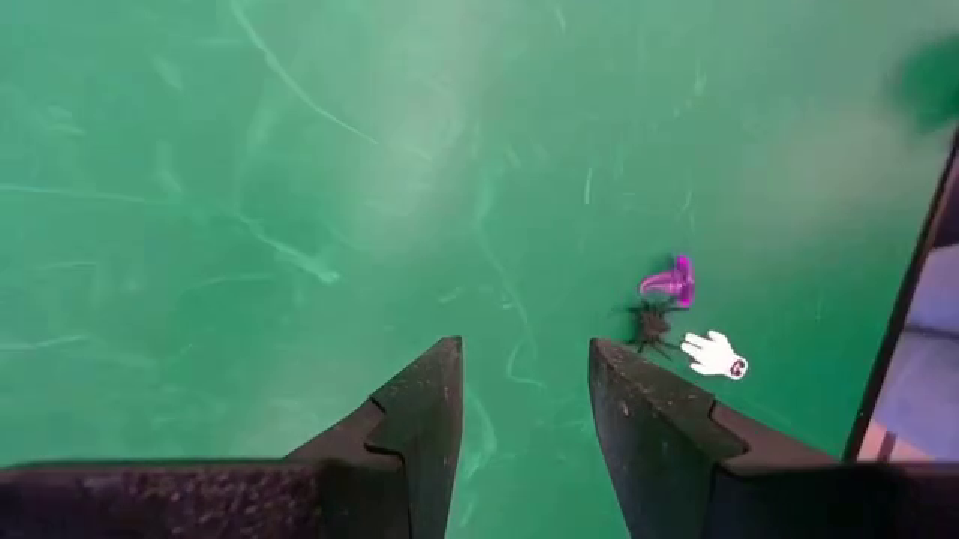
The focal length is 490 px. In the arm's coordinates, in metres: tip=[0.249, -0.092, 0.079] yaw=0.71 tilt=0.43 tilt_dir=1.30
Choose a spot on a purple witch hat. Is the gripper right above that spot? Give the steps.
Purple witch hat: pixel (675, 283)
Spot straight below the gripper: (433, 301)
Offset right in the picture: about 0.111 m
Offset up in the picture: about 0.002 m
Picture right, in the arm's axes = (cos(yaw), sin(yaw)) = (cos(0.71), sin(0.71)) = (0.758, 0.652)
Picture up, in the arm's axes = (-sin(yaw), cos(yaw)) = (-0.652, 0.758)
Move = offset right * picture right + offset up * picture up = 0.111 * (0.758, 0.652) + 0.002 * (-0.652, 0.758) = (0.083, 0.074) m
Target = tip + move = (0.249, -0.092) + (0.083, 0.074) = (0.332, -0.018) m
Length of the move = sqrt(0.083^2 + 0.074^2) = 0.111 m
Lined up (within 0.02 m)? 0.111 >= 0.02, so no
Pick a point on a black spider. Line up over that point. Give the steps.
Black spider: pixel (651, 312)
Spot straight below the gripper: (433, 301)
Offset right in the picture: about 0.099 m
Offset up in the picture: about -0.010 m
Picture right, in the arm's axes = (cos(yaw), sin(yaw)) = (cos(0.71), sin(0.71)) = (0.758, 0.652)
Picture up, in the arm's axes = (-sin(yaw), cos(yaw)) = (-0.652, 0.758)
Move = offset right * picture right + offset up * picture up = 0.099 * (0.758, 0.652) + (-0.010) * (-0.652, 0.758) = (0.082, 0.057) m
Target = tip + move = (0.249, -0.092) + (0.082, 0.057) = (0.331, -0.035) m
Length of the move = sqrt(0.082^2 + 0.057^2) = 0.100 m
Already lined up (within 0.02 m)? 0.100 >= 0.02, so no
